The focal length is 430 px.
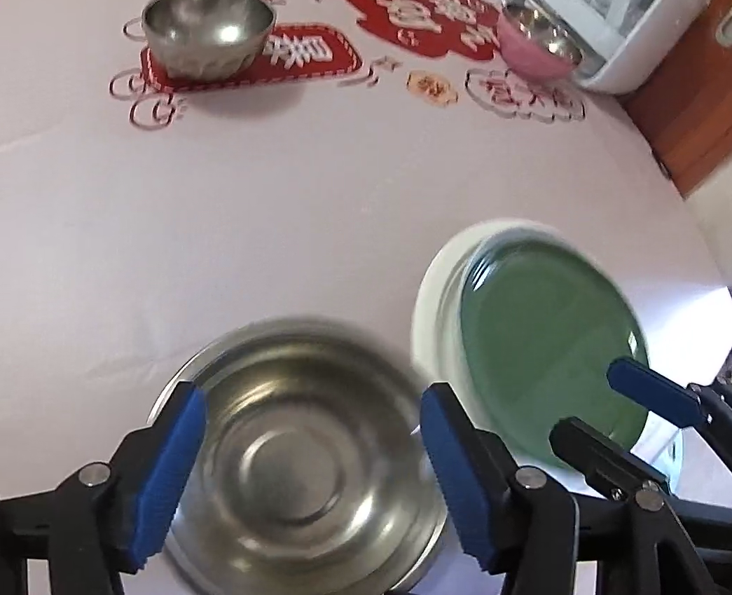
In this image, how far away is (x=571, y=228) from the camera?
388mm

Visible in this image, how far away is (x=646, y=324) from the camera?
0.379 metres

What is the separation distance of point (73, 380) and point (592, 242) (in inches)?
17.82

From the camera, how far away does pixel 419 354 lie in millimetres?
261

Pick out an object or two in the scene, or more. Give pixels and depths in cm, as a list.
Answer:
- smaller steel bowl (209, 29): 30.3 cm
- pink bowl (539, 46): 41.8 cm
- green plate (542, 347): 27.9 cm
- large steel bowl (311, 467): 23.2 cm
- table (311, 186): 30.7 cm
- white plate (433, 298): 27.8 cm

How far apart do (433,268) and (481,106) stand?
237 millimetres

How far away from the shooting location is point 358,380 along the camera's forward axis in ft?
0.755

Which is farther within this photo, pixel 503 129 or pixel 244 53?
pixel 503 129

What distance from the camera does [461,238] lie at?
31.0cm

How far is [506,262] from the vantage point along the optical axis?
29.7 centimetres

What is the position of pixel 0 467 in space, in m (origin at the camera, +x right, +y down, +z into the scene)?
(-0.205, 0.102, 0.167)

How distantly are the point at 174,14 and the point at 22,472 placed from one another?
1.195 feet

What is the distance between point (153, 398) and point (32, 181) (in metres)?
0.188

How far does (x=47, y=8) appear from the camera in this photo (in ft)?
0.993

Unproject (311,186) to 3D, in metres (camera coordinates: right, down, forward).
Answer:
(-0.039, -0.081, 0.307)

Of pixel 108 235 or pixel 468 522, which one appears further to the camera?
pixel 108 235

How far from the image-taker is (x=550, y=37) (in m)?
0.470

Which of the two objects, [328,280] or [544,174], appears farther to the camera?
[544,174]
